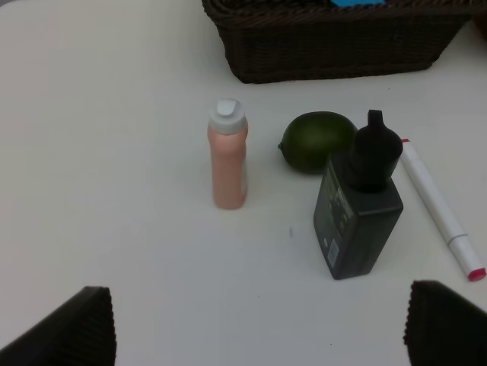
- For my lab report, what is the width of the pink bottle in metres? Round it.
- 0.03 m
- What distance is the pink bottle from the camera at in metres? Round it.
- 0.37 m
